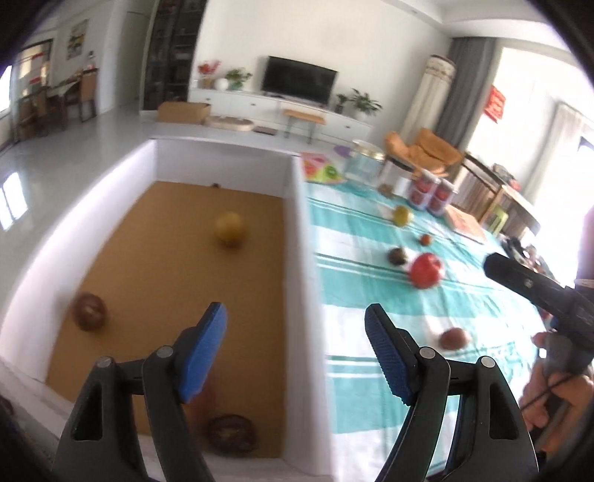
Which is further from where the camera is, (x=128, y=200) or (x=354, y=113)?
(x=354, y=113)

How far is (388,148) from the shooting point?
1.920 metres

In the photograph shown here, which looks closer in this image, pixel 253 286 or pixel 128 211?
pixel 253 286

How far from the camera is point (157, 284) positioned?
25.0 cm

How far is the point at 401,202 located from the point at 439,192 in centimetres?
14.3

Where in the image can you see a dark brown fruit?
(89, 311)

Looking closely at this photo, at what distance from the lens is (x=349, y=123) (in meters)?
2.487

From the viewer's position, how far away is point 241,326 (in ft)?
0.808

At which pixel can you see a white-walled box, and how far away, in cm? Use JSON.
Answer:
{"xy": [297, 230], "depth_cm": 26.7}

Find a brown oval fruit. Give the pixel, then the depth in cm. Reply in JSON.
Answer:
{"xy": [454, 338], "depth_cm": 27.2}

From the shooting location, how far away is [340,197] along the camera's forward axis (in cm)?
54.7

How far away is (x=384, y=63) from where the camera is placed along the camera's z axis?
6.638 feet

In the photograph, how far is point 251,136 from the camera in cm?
223.7

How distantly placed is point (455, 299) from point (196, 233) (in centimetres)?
50.4

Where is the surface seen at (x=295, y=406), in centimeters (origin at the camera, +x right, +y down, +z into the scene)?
(0.1, 13.6, 16.0)

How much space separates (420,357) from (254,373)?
19.0cm

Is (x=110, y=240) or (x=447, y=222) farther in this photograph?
(x=447, y=222)

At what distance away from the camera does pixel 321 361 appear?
0.478 feet

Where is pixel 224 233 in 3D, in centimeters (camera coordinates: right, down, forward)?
(-10.0, -1.7, 31.8)

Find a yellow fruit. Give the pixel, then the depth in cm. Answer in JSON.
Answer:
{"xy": [229, 229], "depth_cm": 31.7}

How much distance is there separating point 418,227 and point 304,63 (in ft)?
8.662
